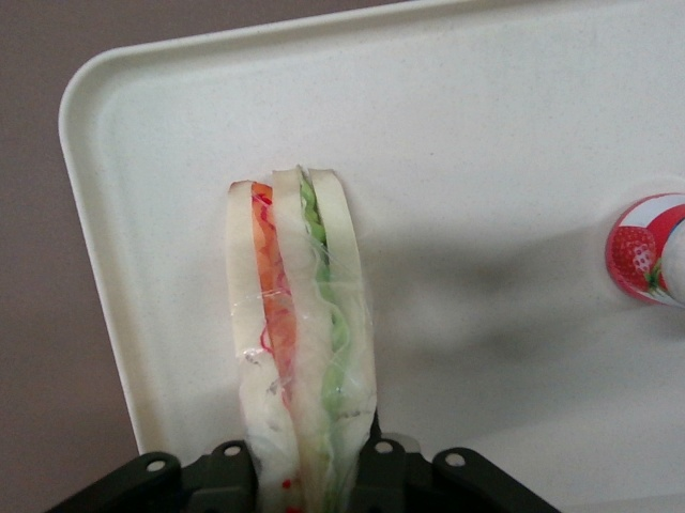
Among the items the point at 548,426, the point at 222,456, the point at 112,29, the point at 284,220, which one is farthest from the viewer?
the point at 548,426

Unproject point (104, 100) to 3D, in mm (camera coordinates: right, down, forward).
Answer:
(-105, -70, 179)

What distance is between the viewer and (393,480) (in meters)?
0.098

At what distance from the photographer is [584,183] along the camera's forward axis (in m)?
0.187

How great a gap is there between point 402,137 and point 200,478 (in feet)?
0.491

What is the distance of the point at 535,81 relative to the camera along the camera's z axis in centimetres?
18.0

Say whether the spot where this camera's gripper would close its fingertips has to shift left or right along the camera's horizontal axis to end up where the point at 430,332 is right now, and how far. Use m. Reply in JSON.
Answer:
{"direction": "right", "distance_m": 0.053}

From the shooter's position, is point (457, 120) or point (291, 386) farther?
point (457, 120)

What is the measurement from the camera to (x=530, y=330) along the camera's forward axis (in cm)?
19.9

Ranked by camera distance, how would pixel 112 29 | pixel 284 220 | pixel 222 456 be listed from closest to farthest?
pixel 222 456, pixel 284 220, pixel 112 29

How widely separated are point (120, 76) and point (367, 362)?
161mm

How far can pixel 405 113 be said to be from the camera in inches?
7.18

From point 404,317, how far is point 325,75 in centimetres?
11.5

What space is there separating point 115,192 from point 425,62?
5.88 inches

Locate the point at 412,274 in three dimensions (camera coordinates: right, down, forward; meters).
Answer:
(0.031, 0.005, 0.194)

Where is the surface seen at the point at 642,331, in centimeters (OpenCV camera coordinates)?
(14.3, 3.3, 19.9)

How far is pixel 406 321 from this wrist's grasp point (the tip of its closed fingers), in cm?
5.9

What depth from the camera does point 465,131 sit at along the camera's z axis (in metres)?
0.183

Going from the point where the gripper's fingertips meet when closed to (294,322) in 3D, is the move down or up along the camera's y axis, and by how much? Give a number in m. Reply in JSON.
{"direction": "up", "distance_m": 0.035}

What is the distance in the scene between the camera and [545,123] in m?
0.183

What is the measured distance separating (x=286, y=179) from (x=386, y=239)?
58 mm

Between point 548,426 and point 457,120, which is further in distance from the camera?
point 548,426

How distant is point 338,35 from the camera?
6.94 inches

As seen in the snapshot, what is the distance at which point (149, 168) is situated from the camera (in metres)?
0.185

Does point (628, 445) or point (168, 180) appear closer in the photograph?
point (168, 180)

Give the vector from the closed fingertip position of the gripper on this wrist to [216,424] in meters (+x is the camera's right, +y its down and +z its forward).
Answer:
(-0.052, 0.029, 0.043)

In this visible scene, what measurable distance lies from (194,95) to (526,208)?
15.7 cm
